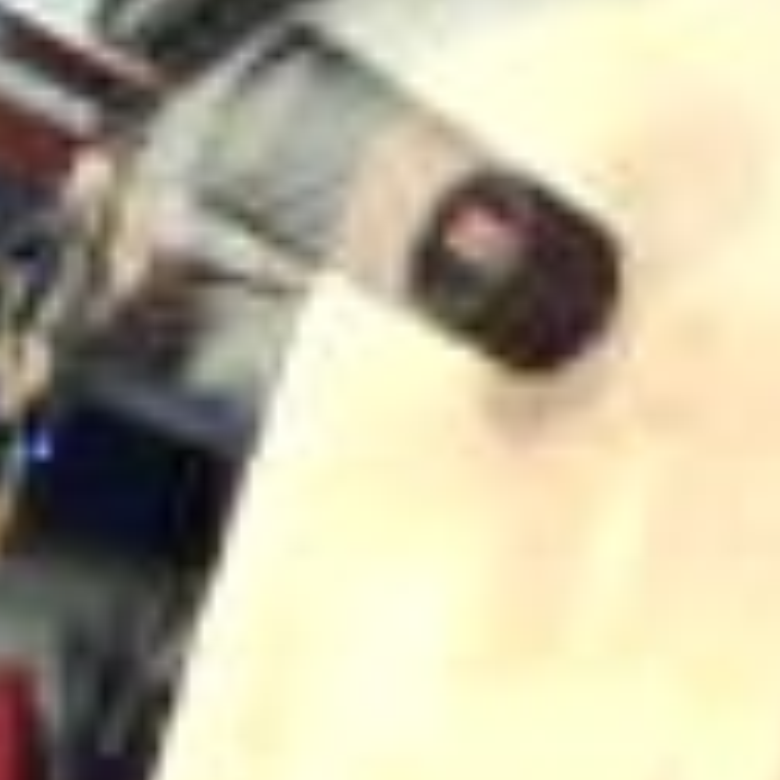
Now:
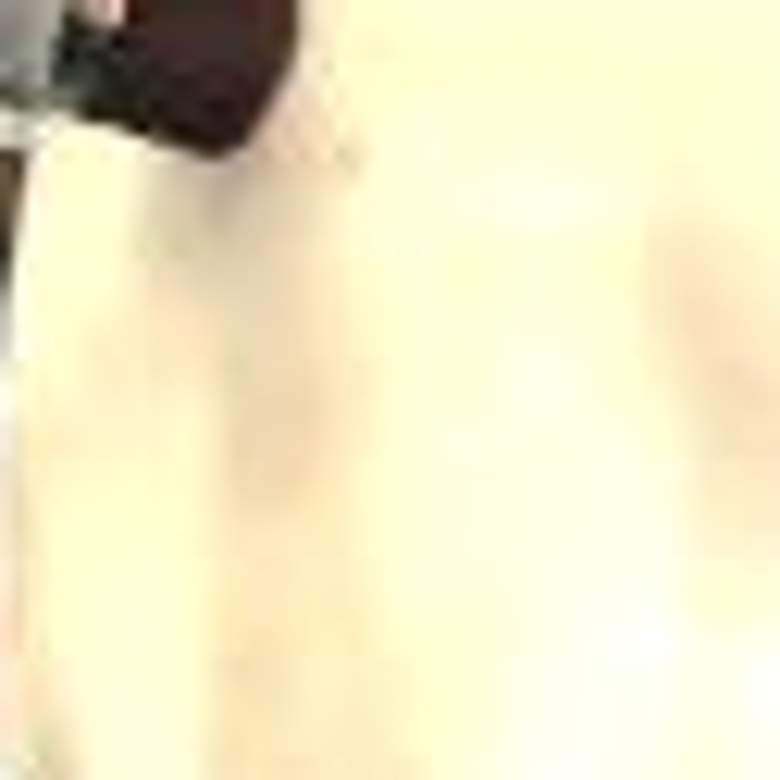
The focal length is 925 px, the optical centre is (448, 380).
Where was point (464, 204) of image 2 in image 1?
[752, 473]
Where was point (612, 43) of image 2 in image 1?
out of view
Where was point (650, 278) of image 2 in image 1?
out of view
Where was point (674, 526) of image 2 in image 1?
out of view
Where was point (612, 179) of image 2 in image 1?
out of view
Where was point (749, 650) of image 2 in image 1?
out of view
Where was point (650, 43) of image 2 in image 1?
out of view
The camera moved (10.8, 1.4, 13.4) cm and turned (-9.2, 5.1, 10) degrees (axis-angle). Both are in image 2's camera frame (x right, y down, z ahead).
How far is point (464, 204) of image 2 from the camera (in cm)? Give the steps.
In image 1: (752, 473)
Lens distortion: too large to triangulate
Estimated depth: about 34.1 cm
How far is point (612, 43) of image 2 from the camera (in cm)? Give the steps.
In image 1: out of view, so can't triangulate
Estimated depth: about 29.9 cm
